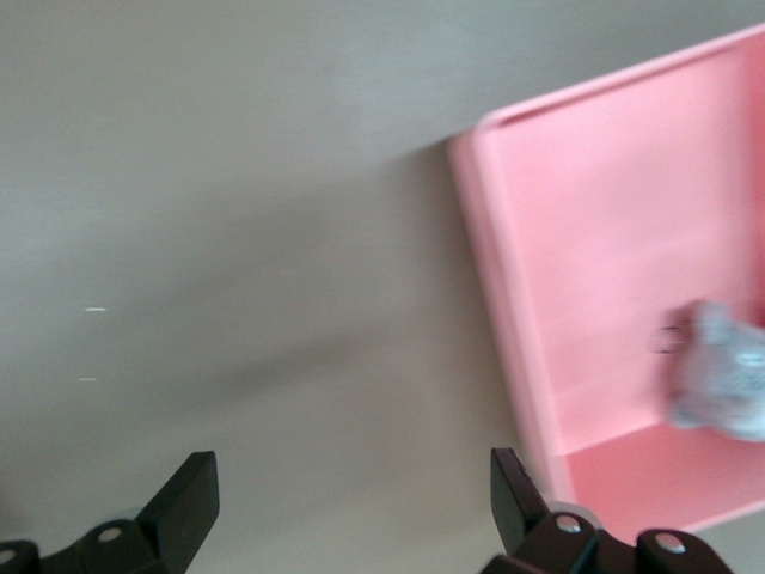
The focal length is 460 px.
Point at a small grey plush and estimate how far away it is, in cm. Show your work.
Pixel: (722, 382)
Endpoints: (716, 429), (737, 323)
Size in pixels = sqrt((737 - 716)**2 + (429 - 323)**2) = 108 px
Physical size ~ 8.4 cm
Distance = focal length * physical size / size in pixels = 460 * 8.4 / 108 = 35.8 cm
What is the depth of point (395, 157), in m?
0.329
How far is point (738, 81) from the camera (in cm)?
33.8
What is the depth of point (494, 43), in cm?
31.5
